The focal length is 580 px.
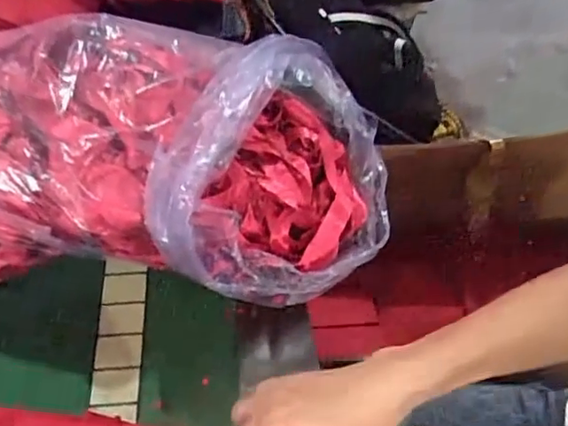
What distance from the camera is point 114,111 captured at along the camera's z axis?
435 millimetres

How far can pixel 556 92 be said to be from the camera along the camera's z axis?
158.4 cm

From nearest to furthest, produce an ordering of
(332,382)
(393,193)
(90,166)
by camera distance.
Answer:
1. (332,382)
2. (90,166)
3. (393,193)

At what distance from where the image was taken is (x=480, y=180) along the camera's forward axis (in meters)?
0.878

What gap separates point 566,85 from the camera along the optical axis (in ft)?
5.182

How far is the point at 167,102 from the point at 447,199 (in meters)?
0.561

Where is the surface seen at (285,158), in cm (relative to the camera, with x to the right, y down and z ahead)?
(0.2, -4.9, 51.6)

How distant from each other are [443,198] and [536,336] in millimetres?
508

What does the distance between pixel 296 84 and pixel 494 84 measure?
1.209 m

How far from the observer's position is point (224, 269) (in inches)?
18.52

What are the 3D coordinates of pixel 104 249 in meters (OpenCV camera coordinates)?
(-0.149, 0.030, 0.487)

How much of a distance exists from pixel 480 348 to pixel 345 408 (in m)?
0.104

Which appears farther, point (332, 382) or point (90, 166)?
point (90, 166)

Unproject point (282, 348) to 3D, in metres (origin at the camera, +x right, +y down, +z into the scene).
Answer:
(-0.001, 0.133, 0.570)

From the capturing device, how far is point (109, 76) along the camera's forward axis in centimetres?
43.9

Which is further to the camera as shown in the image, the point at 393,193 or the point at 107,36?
the point at 393,193

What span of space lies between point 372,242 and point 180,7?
16.88 inches

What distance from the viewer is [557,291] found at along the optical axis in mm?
425

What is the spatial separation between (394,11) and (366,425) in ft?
3.241

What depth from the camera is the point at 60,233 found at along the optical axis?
1.531 feet

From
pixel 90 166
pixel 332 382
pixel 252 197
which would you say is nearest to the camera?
pixel 332 382

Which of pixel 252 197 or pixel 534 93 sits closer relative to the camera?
pixel 252 197

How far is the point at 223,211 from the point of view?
460 mm
